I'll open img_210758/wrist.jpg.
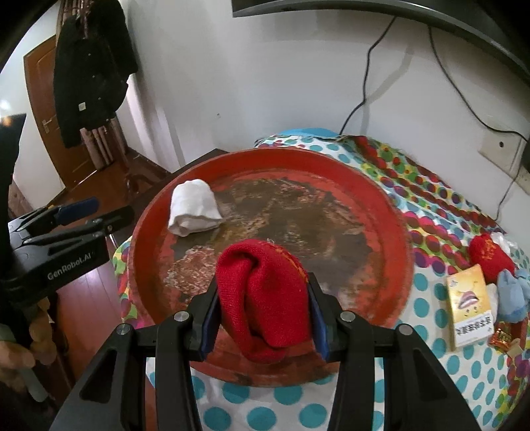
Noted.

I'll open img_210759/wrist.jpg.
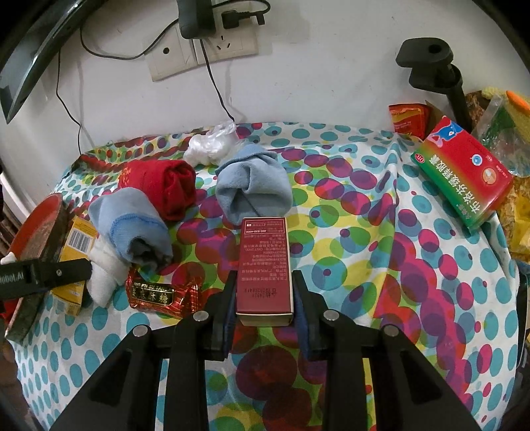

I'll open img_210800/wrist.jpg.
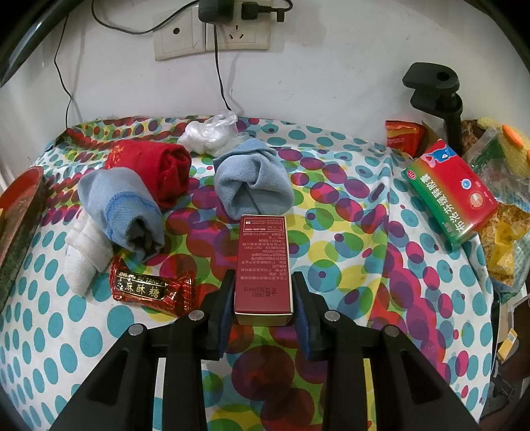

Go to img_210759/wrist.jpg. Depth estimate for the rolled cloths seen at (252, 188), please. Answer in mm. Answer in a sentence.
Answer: The distance between the lens and the rolled cloths seen at (252, 188) is 125 mm.
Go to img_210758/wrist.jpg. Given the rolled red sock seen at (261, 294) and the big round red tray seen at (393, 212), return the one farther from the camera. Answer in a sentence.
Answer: Between the rolled red sock seen at (261, 294) and the big round red tray seen at (393, 212), the more distant from the lens is the big round red tray.
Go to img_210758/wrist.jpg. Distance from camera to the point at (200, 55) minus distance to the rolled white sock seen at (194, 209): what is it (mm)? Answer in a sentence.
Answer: Depth-wise, the point at (200, 55) exceeds the rolled white sock seen at (194, 209) by 257 mm.
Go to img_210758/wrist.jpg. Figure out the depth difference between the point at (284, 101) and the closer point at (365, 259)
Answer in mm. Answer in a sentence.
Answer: From the viewpoint, the point at (284, 101) is farther than the point at (365, 259) by approximately 228 mm.
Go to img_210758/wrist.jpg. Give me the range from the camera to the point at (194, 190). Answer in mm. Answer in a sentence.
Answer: As far as I can tell, the point at (194, 190) is 245 mm from the camera.
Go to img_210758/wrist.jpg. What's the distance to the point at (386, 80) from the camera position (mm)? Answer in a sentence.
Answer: The point at (386, 80) has a depth from the camera of 256 mm.
